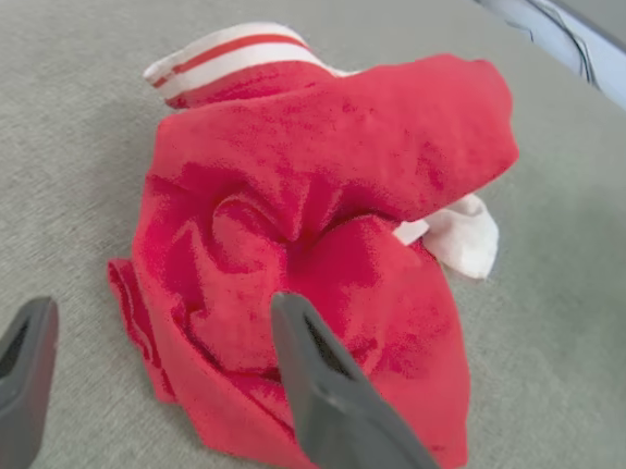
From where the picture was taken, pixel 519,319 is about 30.1 centimetres away.
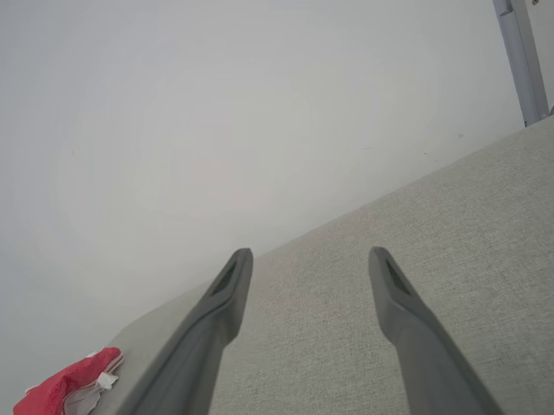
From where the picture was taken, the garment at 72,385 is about 43.5 centimetres away.
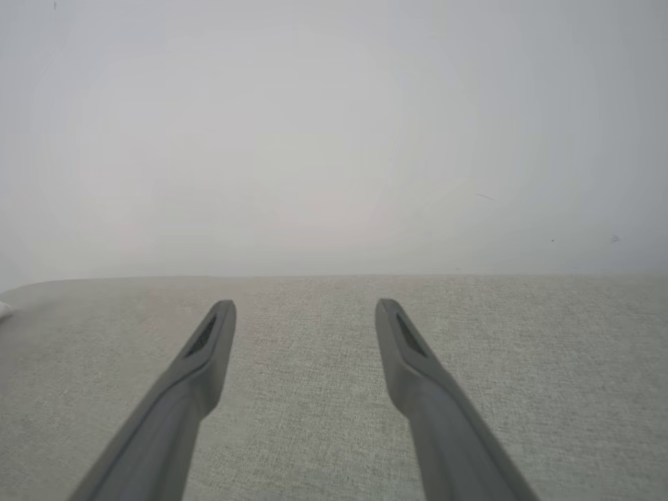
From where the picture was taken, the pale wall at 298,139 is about 42.3 centimetres away.
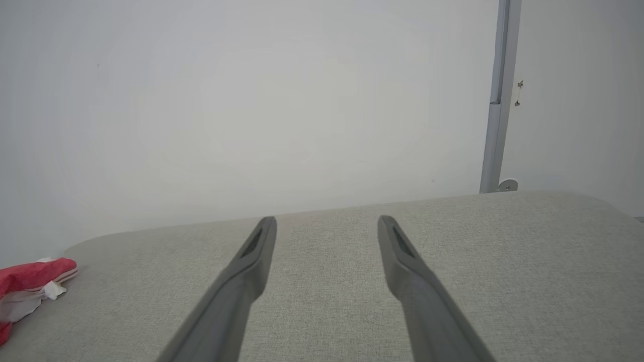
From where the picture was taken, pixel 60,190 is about 65.5 centimetres away.
